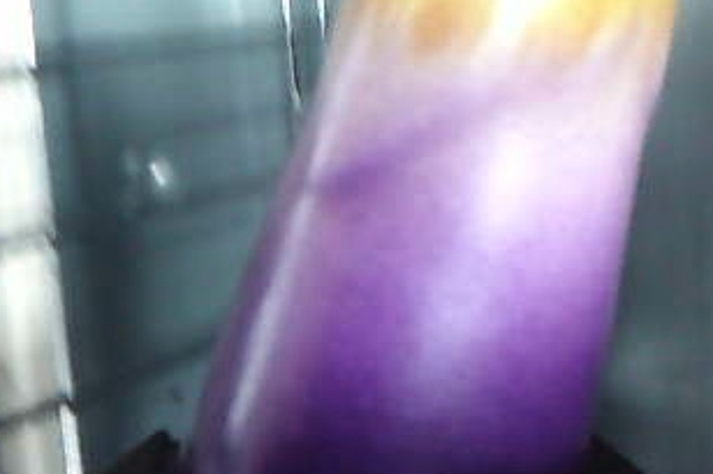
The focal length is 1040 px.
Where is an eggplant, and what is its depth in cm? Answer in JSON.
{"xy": [394, 419], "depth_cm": 8.6}
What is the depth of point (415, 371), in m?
0.087
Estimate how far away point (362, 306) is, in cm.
8.8
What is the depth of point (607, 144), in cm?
9.3
